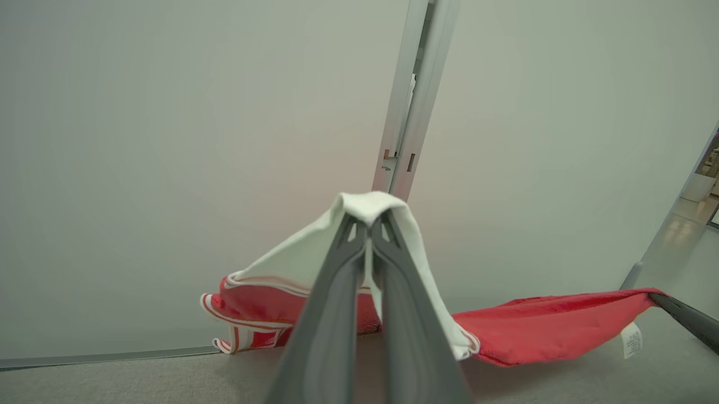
Q: Depth reading at the spot at 92,182, in centimetres? No need to be exact.
A: ~37 cm.
Q: How far away does the pale wall at 168,140 sit from the point where this was shot, in centimetres? No need to be exact.
A: ~38 cm.
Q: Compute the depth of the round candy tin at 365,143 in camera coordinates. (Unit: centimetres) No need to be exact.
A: No round candy tin in view, so I can't say.
